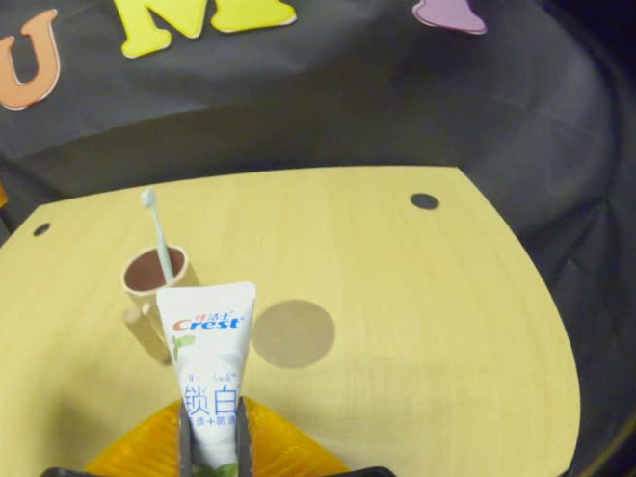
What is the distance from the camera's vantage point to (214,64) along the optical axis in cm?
51.0

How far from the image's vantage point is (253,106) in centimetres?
57.9

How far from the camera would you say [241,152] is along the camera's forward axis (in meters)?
0.658

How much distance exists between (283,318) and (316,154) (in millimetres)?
435

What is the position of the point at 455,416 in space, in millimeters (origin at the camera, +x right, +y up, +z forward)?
(157, -182, 251)

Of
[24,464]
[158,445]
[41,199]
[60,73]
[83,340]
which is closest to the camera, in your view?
[158,445]

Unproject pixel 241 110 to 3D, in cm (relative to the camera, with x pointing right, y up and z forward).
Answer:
(-13.0, 29.7, 58.4)

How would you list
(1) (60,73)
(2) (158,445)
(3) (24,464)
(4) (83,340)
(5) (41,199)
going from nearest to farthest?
(2) (158,445) < (3) (24,464) < (4) (83,340) < (1) (60,73) < (5) (41,199)

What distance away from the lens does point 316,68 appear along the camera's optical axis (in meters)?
0.522

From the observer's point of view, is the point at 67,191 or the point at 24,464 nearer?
the point at 24,464

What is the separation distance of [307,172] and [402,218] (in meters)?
0.236

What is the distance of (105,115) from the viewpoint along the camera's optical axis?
55.8 cm

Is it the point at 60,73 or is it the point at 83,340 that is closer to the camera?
the point at 83,340

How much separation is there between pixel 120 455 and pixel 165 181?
29.63 inches

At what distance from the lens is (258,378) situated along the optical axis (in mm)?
292

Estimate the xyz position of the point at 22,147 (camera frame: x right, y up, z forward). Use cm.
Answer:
(-73.7, 33.5, 54.7)

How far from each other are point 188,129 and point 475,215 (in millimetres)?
593

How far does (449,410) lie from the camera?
258 millimetres

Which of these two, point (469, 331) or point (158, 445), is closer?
point (158, 445)

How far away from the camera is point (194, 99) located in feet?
1.838

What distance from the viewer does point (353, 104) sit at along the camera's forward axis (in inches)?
22.57

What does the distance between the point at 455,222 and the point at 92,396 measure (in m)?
0.604

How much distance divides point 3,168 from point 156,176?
0.506 metres
